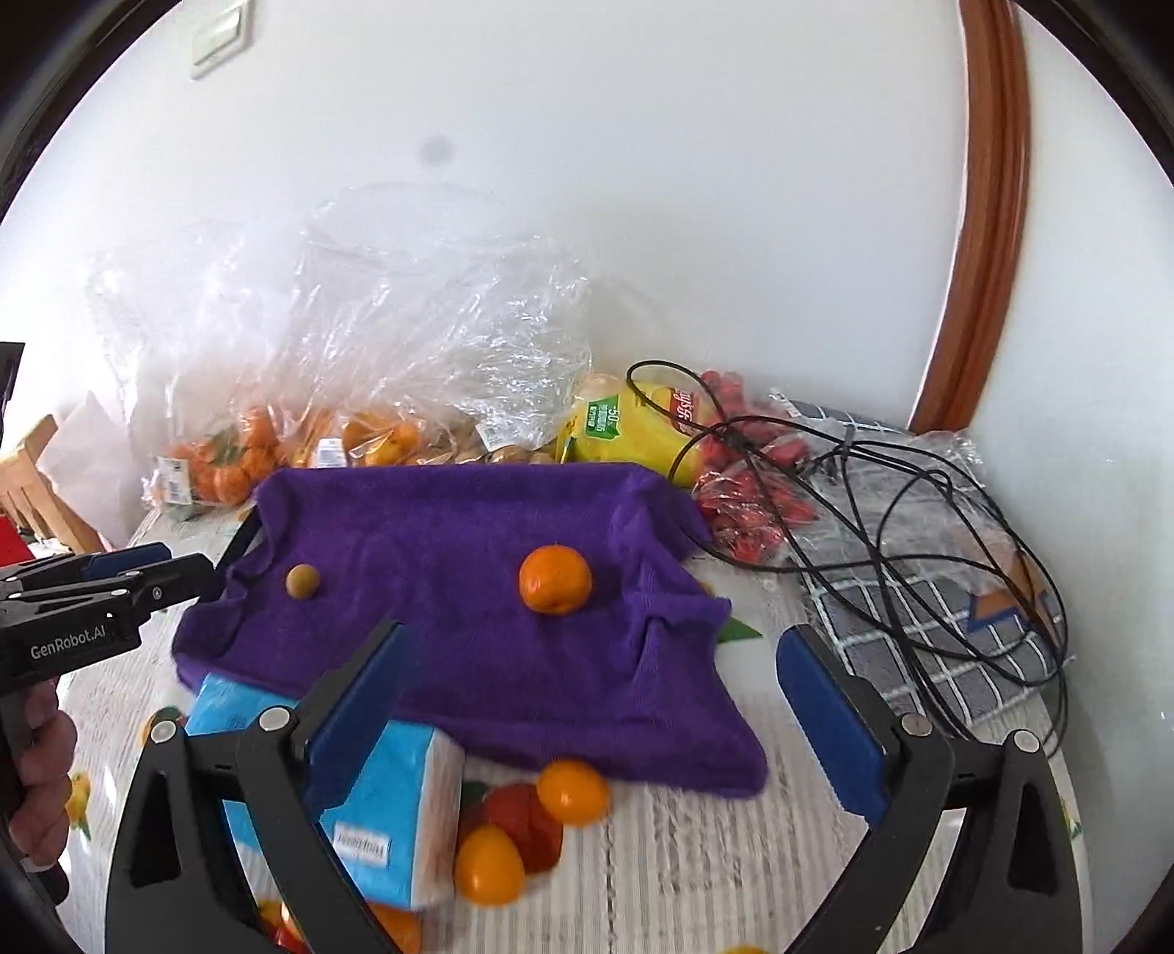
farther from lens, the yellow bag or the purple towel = yellow bag
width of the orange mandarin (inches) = 2
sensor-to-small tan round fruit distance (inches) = 11
